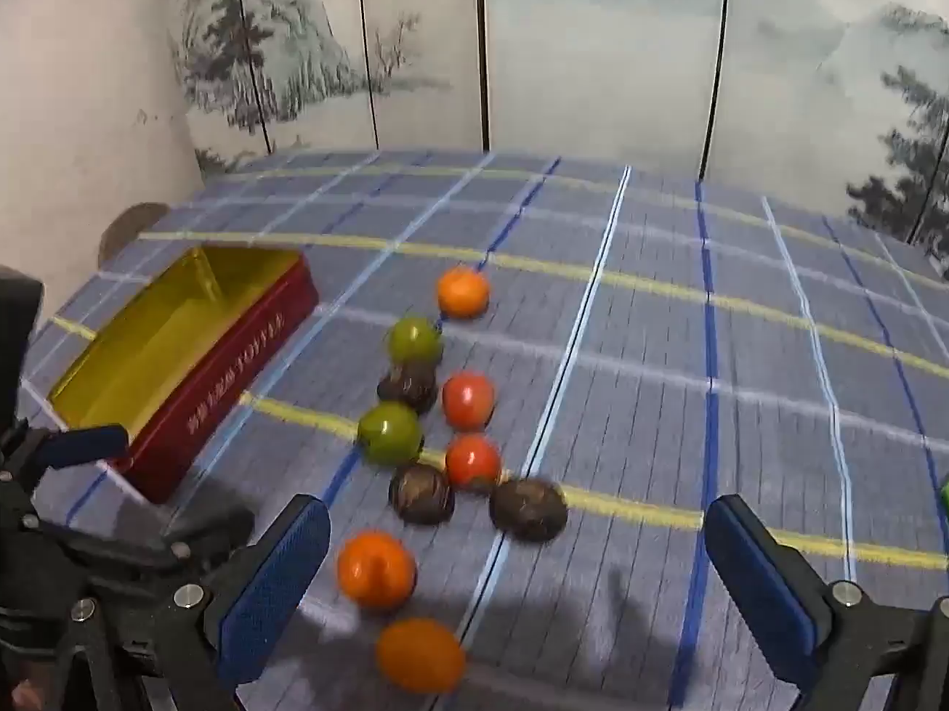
Q: The smooth round green tomato seen at (388, 428) and the wrinkled dark fruit seen at (529, 507): which one is nearer to the camera?
A: The wrinkled dark fruit
Q: Would you mind estimating how wide the smooth round green tomato seen at (388, 428) is?
A: Approximately 1.4 inches
Q: Before I do anything, I need to know how wide the wrinkled dark fruit seen at (529, 507) is.
A: Approximately 1.4 inches
